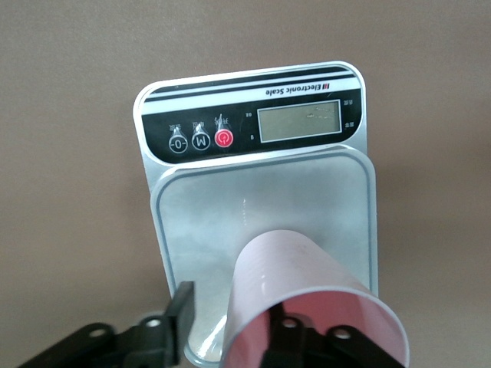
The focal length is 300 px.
lateral correction for the scale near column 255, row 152:
right by 0.015 meters
Up or down in image to aim the fingers at the scale:
up
forward reach from the fingertips to the scale:
0.044 meters
